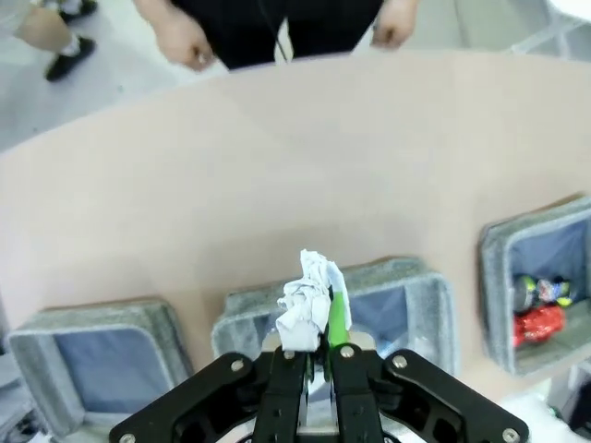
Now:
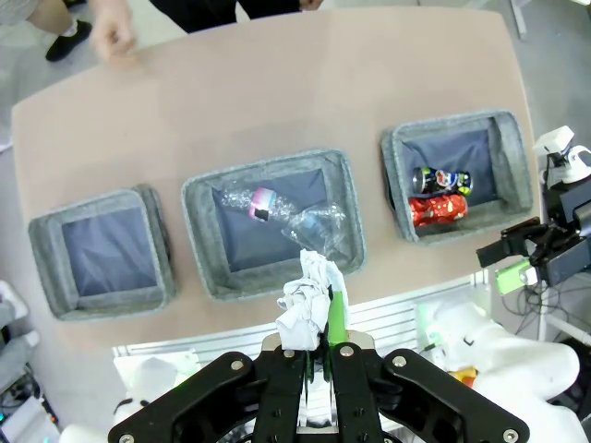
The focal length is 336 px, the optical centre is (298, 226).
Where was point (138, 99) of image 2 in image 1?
[139, 173]
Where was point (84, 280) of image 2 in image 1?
[89, 395]
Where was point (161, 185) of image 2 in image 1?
[177, 300]
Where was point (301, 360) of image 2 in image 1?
on the gripper
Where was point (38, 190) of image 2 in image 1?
[19, 282]
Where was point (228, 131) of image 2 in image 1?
[274, 230]
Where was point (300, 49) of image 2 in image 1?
[378, 107]
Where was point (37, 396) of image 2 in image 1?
[44, 433]
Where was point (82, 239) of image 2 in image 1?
[80, 353]
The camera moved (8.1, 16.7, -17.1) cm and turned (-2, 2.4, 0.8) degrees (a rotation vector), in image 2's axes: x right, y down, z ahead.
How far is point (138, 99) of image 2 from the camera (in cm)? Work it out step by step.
Same point in image 1: (139, 173)
Lens distortion: too large to triangulate
Estimated depth: about 57.5 cm
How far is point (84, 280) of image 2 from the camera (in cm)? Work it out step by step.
Same point in image 1: (89, 395)
Lens distortion: too large to triangulate
Estimated depth: about 60.9 cm
